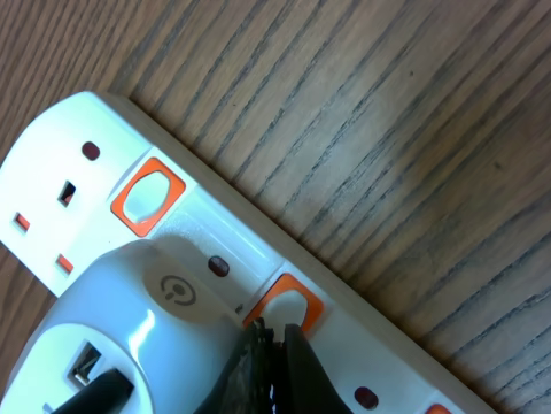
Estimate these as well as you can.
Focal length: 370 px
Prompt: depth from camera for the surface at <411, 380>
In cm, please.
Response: About 10.1 centimetres.

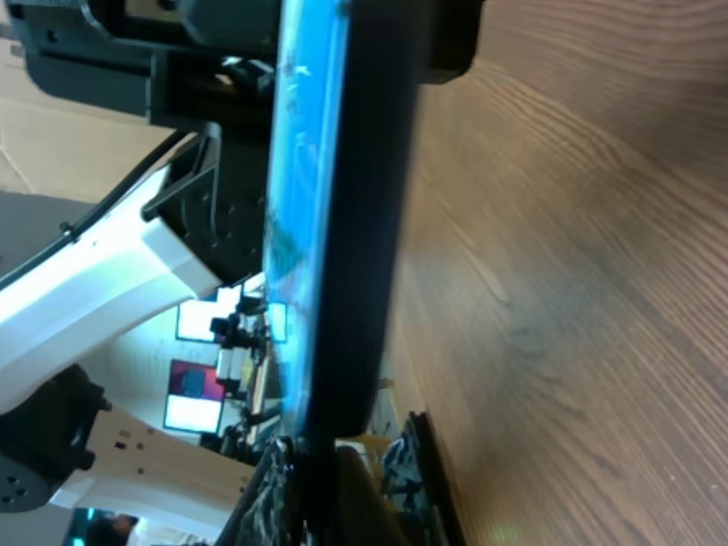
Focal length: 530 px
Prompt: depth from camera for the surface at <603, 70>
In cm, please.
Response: About 40.2 centimetres.

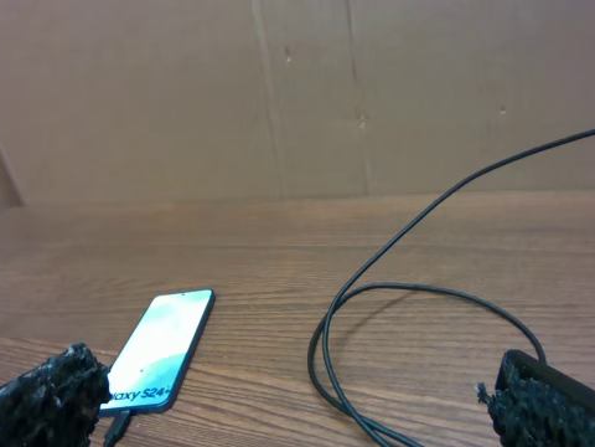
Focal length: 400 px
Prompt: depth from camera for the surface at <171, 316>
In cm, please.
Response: About 43.0 centimetres.

